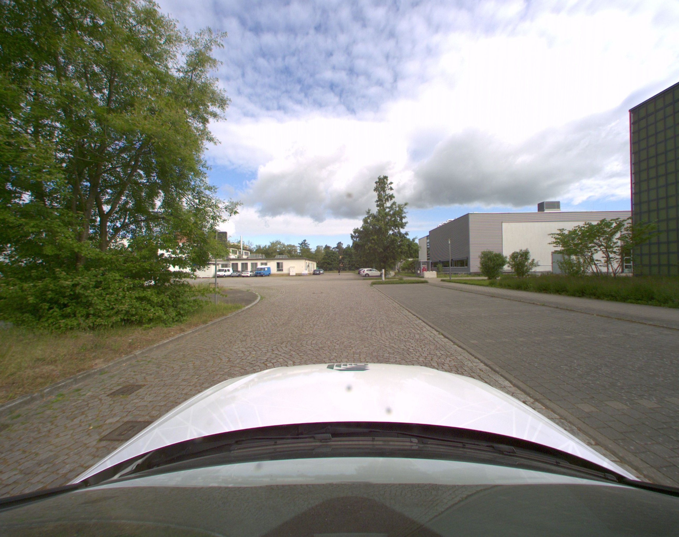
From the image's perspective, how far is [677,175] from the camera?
42.5 feet

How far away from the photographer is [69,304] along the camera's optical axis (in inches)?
194

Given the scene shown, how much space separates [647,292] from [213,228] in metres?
13.7

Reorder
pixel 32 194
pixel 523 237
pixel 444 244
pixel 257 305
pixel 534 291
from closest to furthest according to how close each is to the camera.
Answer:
1. pixel 32 194
2. pixel 257 305
3. pixel 534 291
4. pixel 523 237
5. pixel 444 244

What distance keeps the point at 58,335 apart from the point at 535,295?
15.4 metres

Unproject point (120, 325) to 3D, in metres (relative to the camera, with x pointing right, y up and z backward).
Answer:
(-4.84, -1.25, -5.49)

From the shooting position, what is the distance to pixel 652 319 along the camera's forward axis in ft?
19.8

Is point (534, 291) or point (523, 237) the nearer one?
point (534, 291)

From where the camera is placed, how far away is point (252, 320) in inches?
308

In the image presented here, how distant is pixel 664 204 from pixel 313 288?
70.9 feet

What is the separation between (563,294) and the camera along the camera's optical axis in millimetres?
11480

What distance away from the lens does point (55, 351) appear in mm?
4146

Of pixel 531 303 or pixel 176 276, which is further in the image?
pixel 531 303

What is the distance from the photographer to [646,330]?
5.19 meters

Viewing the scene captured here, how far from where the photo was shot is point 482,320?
271 inches

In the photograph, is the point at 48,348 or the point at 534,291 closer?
the point at 48,348

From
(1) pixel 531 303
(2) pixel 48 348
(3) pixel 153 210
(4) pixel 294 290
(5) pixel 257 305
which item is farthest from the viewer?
(4) pixel 294 290

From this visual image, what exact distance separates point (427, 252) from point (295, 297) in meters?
45.0

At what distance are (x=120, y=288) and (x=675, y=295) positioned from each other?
14953mm

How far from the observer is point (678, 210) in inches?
508

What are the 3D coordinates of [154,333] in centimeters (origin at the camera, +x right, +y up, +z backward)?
(-431, -149, -579)

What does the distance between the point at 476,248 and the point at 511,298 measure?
2705 centimetres

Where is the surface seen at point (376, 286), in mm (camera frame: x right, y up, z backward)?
(2586, -1570, -20620)
